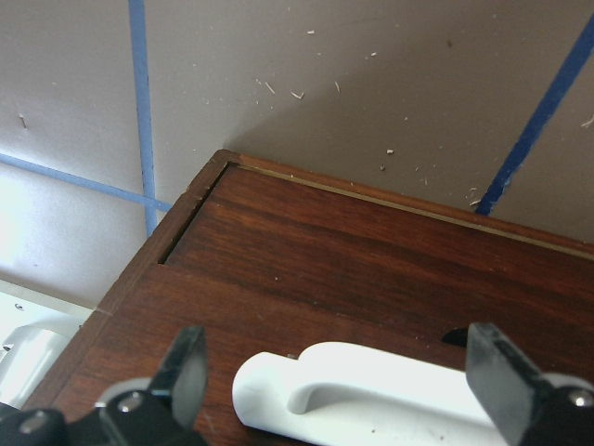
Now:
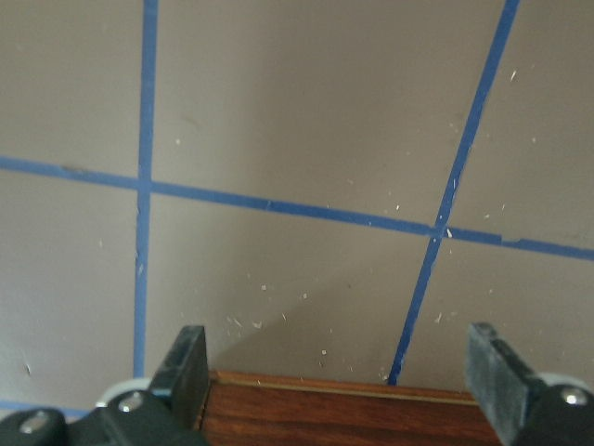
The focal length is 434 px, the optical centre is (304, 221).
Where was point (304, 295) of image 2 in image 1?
[373, 52]
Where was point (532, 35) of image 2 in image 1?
out of view
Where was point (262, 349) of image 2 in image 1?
[302, 134]
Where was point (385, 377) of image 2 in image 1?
[474, 202]
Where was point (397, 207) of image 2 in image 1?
out of view
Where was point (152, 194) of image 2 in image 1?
out of view
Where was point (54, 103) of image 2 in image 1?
out of view
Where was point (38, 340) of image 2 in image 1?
[26, 82]
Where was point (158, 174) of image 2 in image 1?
out of view
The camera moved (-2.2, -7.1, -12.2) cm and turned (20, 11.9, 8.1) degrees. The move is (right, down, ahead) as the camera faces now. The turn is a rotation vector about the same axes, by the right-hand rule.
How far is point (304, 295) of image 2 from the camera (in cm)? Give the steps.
In image 1: (373, 52)
Lens distortion: small
Corrected for the turn = (373, 52) rotated by (-20, -11.9, -8.1) degrees = (268, 211)
Parallax in y = 211 - 295 = -84 px
Pixels from centre = 211 - 221 = -10 px
Depth = (focal length * move down - pixels from centre * move ahead) / parallax = (434 * (-7.1) - (-10) * (-12.2)) / (-84) = (-3081.4 - 122) / (-84) = -3203.4 / (-84) = 38.1 cm
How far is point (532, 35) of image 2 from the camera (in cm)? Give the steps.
In image 1: out of view, so can't triangulate
Depth by eye: about 30.3 cm
